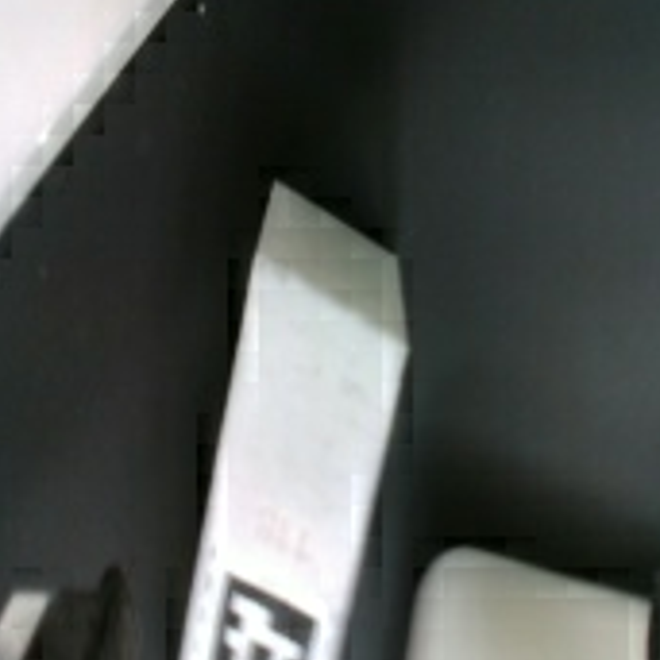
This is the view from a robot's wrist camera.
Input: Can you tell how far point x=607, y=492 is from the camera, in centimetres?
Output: approx. 15.3 cm
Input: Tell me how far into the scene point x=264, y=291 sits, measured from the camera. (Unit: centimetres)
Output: approx. 11.4 cm
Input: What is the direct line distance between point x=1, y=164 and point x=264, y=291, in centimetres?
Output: approx. 5.1 cm
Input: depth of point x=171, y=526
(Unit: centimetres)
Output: approx. 16.0 cm
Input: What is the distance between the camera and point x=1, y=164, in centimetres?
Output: approx. 11.7 cm
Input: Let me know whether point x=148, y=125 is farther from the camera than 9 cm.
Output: yes
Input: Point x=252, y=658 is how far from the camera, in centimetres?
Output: approx. 13.1 cm
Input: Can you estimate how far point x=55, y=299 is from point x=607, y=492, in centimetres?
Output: approx. 13.8 cm
